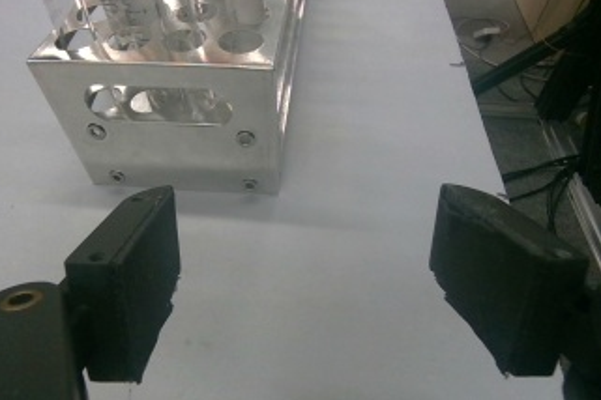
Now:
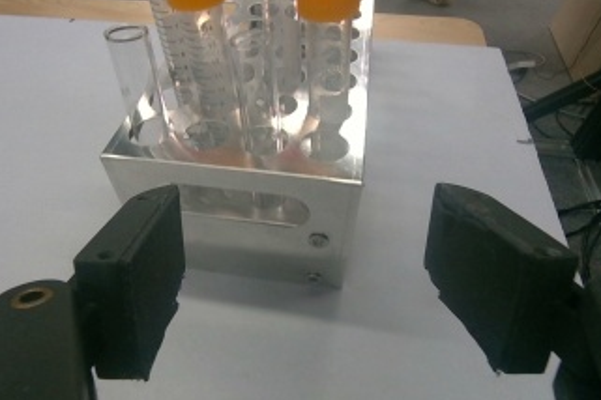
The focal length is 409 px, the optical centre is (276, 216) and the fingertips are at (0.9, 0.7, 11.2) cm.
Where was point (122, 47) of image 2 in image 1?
out of view
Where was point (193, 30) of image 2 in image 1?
out of view
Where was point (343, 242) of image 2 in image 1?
[269, 138]
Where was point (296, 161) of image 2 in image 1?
[214, 54]
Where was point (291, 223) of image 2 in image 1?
[217, 123]
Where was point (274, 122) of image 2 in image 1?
[194, 24]
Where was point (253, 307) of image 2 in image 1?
[194, 216]
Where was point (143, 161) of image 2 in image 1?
[69, 63]
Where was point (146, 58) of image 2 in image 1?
out of view
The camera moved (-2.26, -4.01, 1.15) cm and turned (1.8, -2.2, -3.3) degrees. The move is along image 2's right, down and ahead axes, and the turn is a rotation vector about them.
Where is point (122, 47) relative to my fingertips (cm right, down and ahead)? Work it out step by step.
In image 1: out of view, so can't triangulate
Depth ~ 13.9 cm
Right of the camera = (x - centre x) * depth / focal length = (122 - 276) * 13.9 / 409 = -5.2 cm
Down from the camera = (y - centre y) * depth / focal length = (47 - 216) * 13.9 / 409 = -5.7 cm
From the fingertips = (right, down, depth) - fingertips = (-5.2, -5.7, 13.9) - (0.9, 0.7, 11.2) = (-6.1, -6.4, 2.7) cm
Is that point where the fingertips would close? no
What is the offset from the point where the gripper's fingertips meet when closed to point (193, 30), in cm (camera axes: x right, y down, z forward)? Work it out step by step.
In image 1: out of view, so can't triangulate
Depth ~ 14.5 cm
Right of the camera = (x - centre x) * depth / focal length = (193 - 276) * 14.5 / 409 = -2.9 cm
Down from the camera = (y - centre y) * depth / focal length = (30 - 216) * 14.5 / 409 = -6.6 cm
From the fingertips = (right, down, depth) - fingertips = (-2.9, -6.6, 14.5) - (0.9, 0.7, 11.2) = (-3.8, -7.3, 3.3) cm
Is that point where the fingertips would close? no
